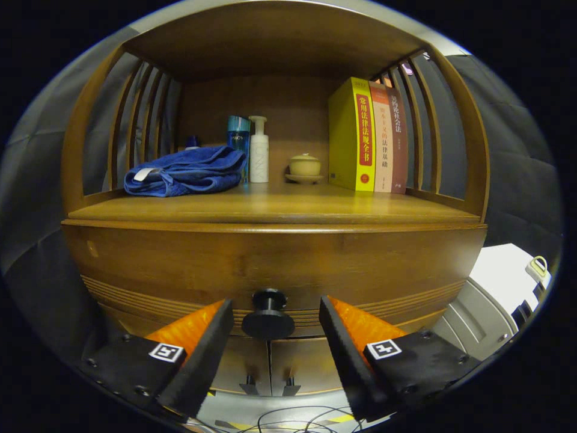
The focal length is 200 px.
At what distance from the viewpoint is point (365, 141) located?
33.2 centimetres

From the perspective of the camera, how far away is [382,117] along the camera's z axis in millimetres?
318

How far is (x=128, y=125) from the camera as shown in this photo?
0.260 meters

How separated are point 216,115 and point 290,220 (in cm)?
49.8

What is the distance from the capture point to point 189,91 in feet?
1.396

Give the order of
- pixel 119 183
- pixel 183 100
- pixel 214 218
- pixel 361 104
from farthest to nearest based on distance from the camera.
pixel 183 100
pixel 361 104
pixel 119 183
pixel 214 218

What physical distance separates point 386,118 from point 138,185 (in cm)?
47.4

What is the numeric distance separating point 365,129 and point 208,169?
0.294 meters

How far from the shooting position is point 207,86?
42.7 cm

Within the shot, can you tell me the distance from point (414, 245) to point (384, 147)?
0.269m

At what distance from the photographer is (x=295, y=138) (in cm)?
49.4

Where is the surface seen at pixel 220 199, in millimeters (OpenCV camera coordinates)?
(-74, -21, 206)

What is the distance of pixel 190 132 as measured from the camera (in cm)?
46.5

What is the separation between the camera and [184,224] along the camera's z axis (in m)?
0.138

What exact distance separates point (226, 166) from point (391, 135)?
1.061 feet

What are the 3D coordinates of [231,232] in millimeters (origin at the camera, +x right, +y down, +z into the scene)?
(-41, 13, 139)

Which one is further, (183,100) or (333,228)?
(183,100)

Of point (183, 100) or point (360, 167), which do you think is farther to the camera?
point (183, 100)

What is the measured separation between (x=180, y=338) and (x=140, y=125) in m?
0.470

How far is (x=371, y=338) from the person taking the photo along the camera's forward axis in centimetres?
8.0

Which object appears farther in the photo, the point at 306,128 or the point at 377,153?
the point at 306,128

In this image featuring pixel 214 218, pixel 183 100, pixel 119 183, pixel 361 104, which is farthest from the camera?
pixel 183 100

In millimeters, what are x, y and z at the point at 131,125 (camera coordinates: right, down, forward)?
(-312, -220, 260)
